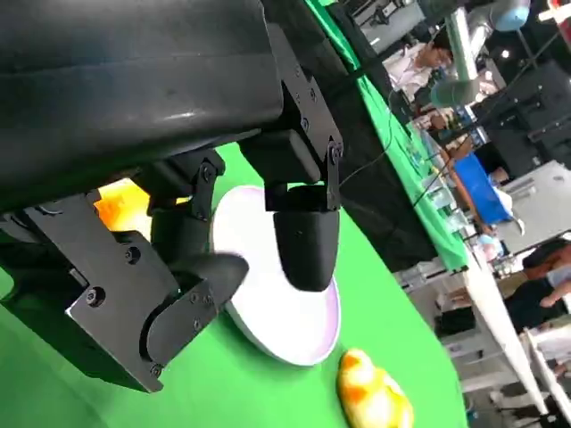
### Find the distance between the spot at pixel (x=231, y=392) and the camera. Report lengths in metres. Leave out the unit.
0.27

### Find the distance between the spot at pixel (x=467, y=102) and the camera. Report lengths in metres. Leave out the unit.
1.55

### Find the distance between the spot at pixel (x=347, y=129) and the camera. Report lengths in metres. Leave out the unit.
1.00

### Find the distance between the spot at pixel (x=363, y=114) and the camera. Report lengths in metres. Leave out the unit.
0.97

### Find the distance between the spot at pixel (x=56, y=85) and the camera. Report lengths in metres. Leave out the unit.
0.05

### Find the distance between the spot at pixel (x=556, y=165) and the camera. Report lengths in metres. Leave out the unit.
1.52

